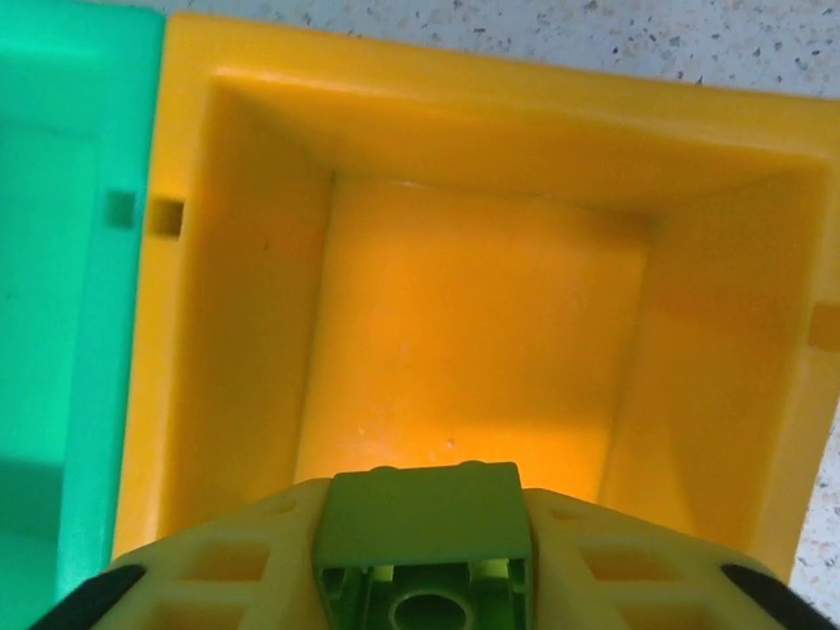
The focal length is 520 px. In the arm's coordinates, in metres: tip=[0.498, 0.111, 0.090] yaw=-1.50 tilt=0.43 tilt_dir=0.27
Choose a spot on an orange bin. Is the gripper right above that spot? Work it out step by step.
Orange bin: pixel (421, 256)
Going straight down, the gripper lands at: (429, 511)
Gap right in the picture ~ -0.007 m
Gap up in the picture ~ 0.052 m
Picture right, in the arm's axes = (cos(yaw), sin(yaw)) = (cos(-1.50), sin(-1.50)) = (0.071, -0.997)
Picture up, in the arm's axes = (-sin(yaw), cos(yaw)) = (0.997, 0.071)
Move = gap right * picture right + gap up * picture up = -0.007 * (0.071, -0.997) + 0.052 * (0.997, 0.071) = (0.051, 0.011) m
New position = tip + move = (0.498, 0.111) + (0.051, 0.011) = (0.549, 0.122) m
Distance to move = sqrt(0.051**2 + 0.011**2) = 0.052 m
Lined up (within 0.02 m)? 0.052 >= 0.02, so no
